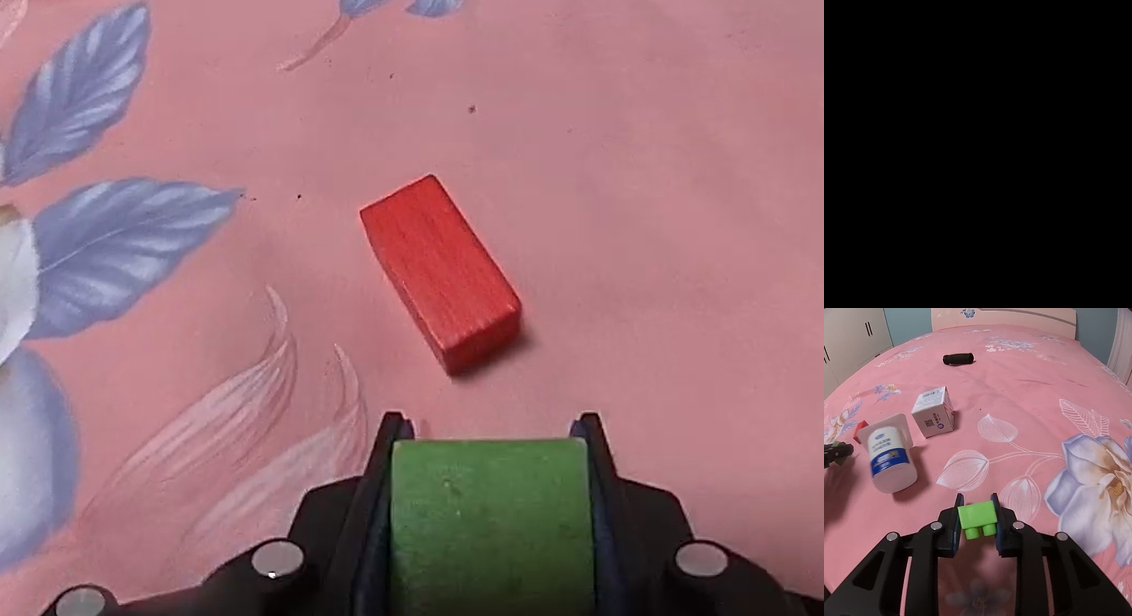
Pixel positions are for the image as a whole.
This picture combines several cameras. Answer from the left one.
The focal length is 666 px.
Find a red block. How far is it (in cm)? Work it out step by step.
Position in the image: (442, 269)
Opposite edges: (395, 189), (495, 358)
Size in pixels = √((495 − 395)² + (358 − 189)²) = 196 px
Actual size ≈ 4.4 cm
Distance from the camera = focal length × actual size / size in pixels = 666 × 4.4 / 196 = 15.0 cm
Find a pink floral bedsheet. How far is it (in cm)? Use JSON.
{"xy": [653, 40], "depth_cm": 20.1}
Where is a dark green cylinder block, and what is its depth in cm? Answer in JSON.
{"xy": [490, 533], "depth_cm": 8.9}
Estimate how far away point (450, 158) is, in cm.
17.2
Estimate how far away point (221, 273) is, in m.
0.150
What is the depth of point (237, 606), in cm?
6.7
